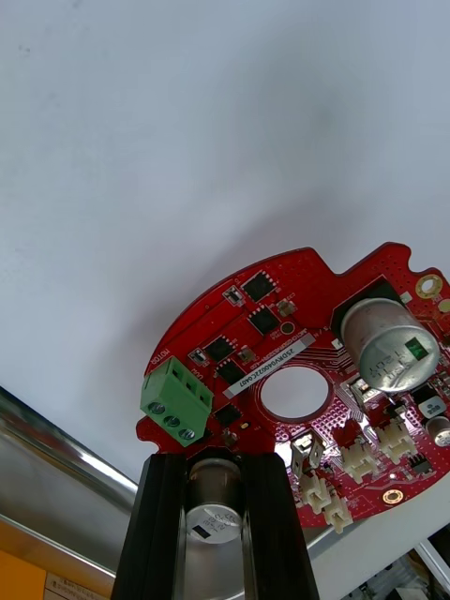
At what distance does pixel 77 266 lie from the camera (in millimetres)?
117

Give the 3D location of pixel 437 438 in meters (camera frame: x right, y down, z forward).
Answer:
(0.066, 0.044, 0.109)

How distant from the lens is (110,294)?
0.123m

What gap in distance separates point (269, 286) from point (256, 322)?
0.011m

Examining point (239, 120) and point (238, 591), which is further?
point (238, 591)

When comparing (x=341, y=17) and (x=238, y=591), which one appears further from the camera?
(x=238, y=591)

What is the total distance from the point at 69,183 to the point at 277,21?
0.250ft

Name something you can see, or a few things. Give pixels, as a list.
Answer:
- round red circuit board [300,376]
- silver cylinder [210,511]

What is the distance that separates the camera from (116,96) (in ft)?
0.338

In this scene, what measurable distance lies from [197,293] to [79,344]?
0.044 m

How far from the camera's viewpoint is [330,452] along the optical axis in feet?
0.383

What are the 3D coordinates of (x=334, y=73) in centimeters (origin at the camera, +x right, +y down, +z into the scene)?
(3.7, -6.8, 11.4)

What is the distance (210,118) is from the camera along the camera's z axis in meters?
0.110

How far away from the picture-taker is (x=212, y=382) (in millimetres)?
109

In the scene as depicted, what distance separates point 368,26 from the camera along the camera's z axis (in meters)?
0.111

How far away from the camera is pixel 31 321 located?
120mm

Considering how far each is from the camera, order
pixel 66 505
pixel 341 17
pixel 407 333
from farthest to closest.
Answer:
pixel 66 505 → pixel 341 17 → pixel 407 333
